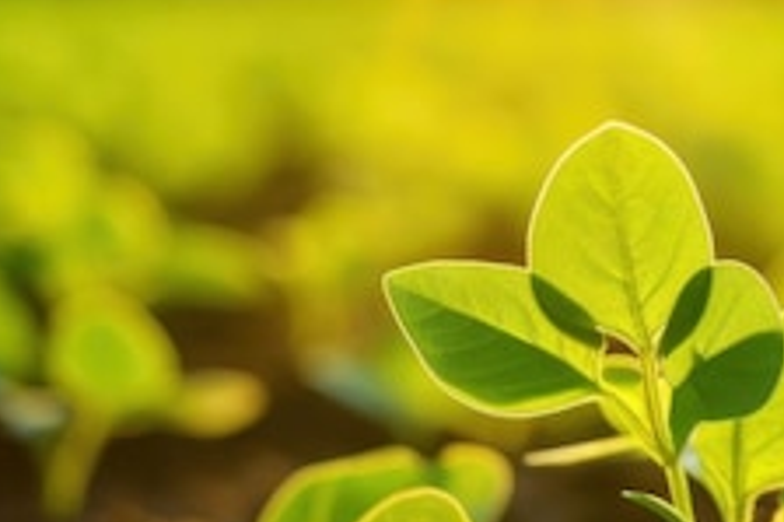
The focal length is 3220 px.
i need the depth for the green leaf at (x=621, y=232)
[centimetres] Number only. 51
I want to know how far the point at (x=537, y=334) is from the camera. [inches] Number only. 21
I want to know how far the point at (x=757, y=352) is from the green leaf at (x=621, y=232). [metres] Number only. 0.03
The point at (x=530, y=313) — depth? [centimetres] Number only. 53
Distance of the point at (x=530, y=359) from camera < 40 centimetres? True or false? False.
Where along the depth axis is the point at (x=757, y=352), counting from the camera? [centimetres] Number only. 51
